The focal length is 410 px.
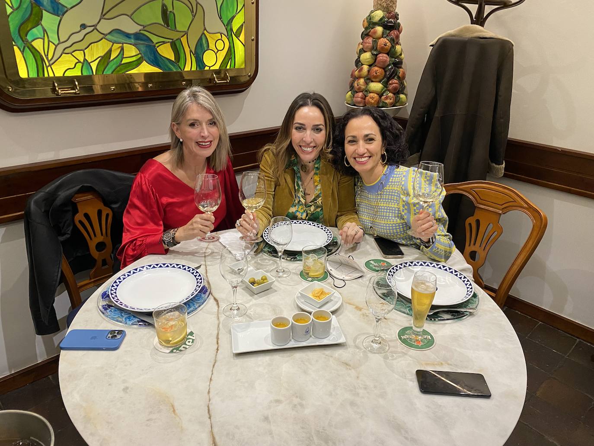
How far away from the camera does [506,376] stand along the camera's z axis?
42.8 inches

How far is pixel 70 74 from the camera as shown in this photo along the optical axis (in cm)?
192

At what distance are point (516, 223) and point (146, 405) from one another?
2639 mm

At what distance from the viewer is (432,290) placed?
1.16 metres

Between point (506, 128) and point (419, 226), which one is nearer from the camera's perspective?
point (419, 226)

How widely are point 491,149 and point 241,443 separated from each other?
2323 millimetres

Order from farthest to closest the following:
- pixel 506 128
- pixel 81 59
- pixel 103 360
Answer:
pixel 506 128 > pixel 81 59 > pixel 103 360

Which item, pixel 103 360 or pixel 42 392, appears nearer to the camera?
pixel 103 360

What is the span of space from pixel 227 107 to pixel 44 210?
1258 mm

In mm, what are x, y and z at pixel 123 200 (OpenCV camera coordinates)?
(-853, -109, 2006)

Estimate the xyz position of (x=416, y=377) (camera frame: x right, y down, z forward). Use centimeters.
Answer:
(31, 41, 107)

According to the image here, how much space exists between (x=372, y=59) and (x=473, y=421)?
2309 mm

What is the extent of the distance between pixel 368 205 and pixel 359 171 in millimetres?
169

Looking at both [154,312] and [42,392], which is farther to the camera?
[42,392]

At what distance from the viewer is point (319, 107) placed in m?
2.02

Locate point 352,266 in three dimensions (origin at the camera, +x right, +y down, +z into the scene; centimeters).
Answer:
(21, 17, 158)

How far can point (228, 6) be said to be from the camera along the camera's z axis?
2.35 m

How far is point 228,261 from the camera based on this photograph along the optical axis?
4.22 ft

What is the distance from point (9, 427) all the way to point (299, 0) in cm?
273

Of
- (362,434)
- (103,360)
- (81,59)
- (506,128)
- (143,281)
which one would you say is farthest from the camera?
(506,128)

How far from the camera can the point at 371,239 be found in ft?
6.05

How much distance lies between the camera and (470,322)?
1285mm

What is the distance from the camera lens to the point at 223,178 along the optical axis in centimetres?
220
